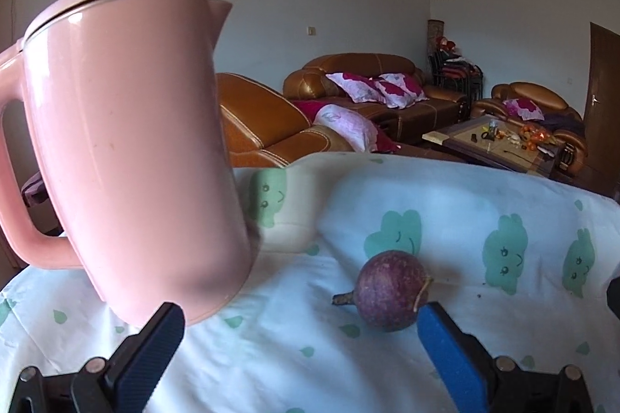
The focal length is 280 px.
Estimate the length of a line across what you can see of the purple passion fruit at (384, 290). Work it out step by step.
Real size ~ 4.7 cm
Endpoints: (366, 322), (407, 252)
Size in the image = sqrt((407 - 366)**2 + (322 - 252)**2) = 81 px
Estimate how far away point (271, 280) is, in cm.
20.8
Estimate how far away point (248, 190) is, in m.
0.26
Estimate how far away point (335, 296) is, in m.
0.18
